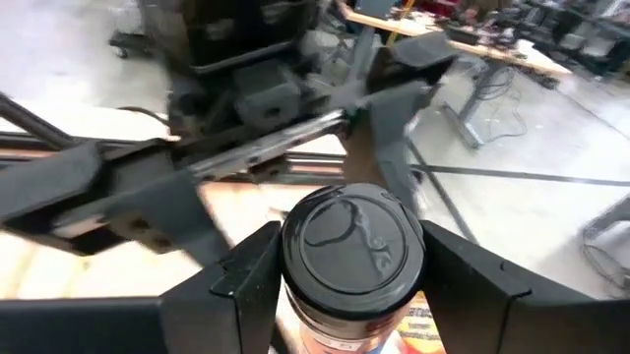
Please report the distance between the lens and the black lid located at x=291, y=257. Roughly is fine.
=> 9 centimetres.
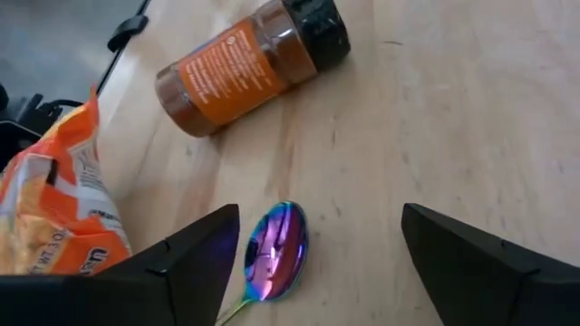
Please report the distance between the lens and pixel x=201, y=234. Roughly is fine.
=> 8 centimetres.
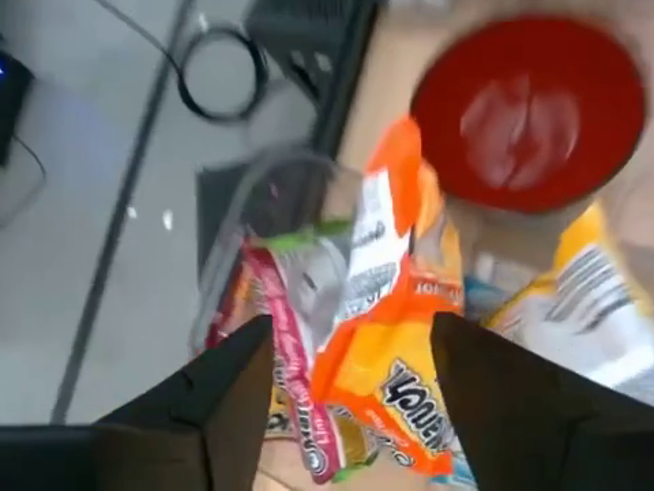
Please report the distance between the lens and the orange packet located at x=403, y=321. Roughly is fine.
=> 15 centimetres.
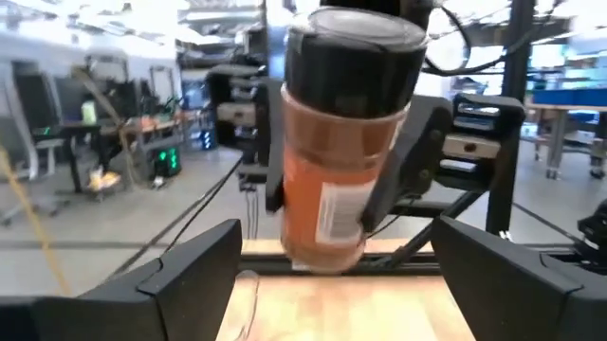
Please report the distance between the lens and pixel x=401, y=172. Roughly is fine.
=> 14 centimetres.
